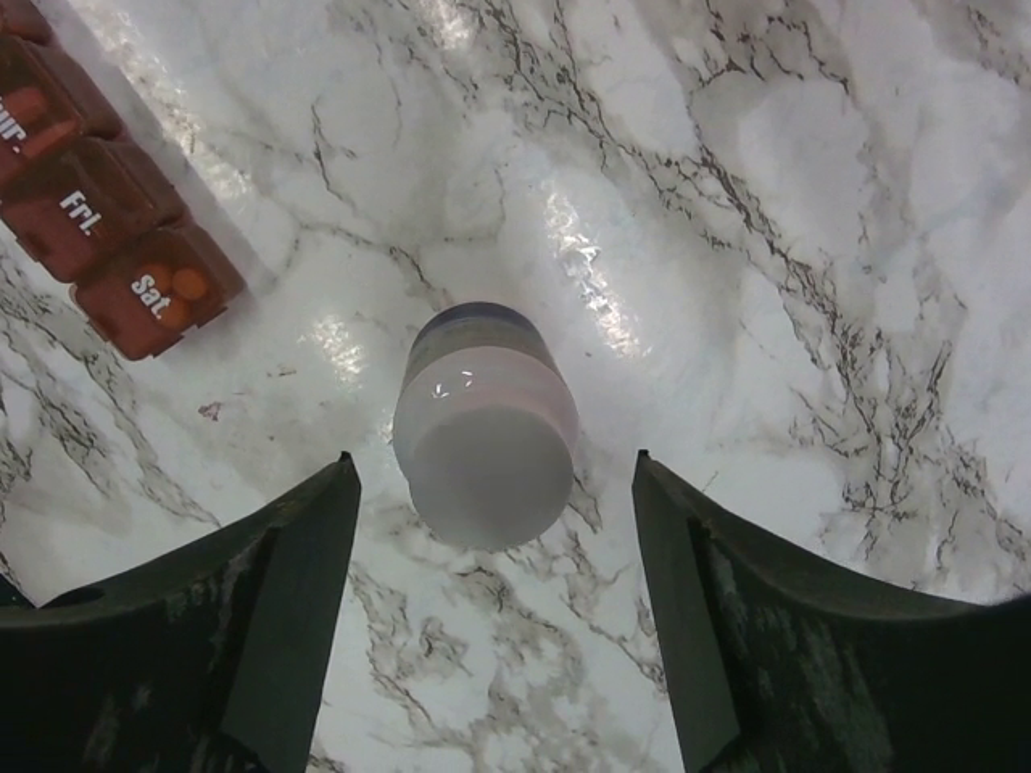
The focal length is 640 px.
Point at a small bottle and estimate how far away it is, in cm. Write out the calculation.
Location: (485, 419)
Edges: (394, 416), (577, 436)
Span in the image = √((577 - 394)² + (436 - 416)²) = 184 px
Physical span ≈ 4.4 cm
Depth = focal length × physical span / span in the image = 640 × 4.4 / 184 = 15.3 cm
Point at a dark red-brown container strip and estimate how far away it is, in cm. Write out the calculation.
Location: (173, 281)
Edges: (101, 334), (218, 247)
Span in the image = √((218 - 101)² + (334 - 247)²) = 146 px
Physical span ≈ 4.3 cm
Depth = focal length × physical span / span in the image = 640 × 4.3 / 146 = 18.8 cm
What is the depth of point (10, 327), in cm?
21.0
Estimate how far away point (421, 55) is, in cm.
19.4
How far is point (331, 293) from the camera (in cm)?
21.6
